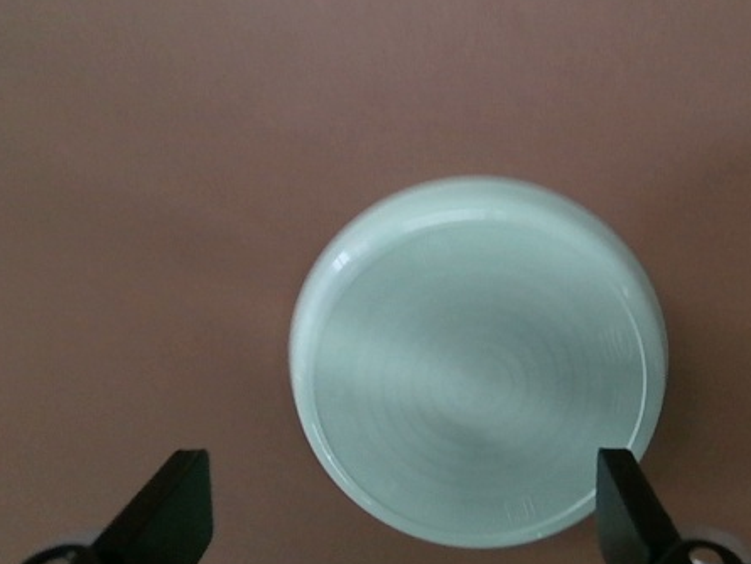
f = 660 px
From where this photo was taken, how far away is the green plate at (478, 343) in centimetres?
28.9 cm

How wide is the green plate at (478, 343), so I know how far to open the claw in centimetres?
16.9 cm

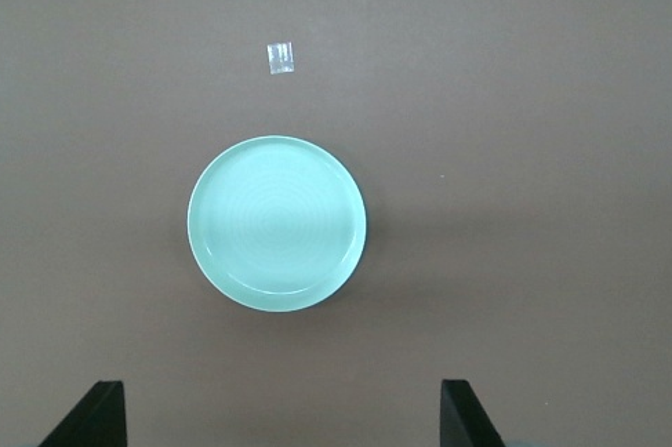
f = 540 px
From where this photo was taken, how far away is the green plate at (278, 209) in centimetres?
56.6 cm

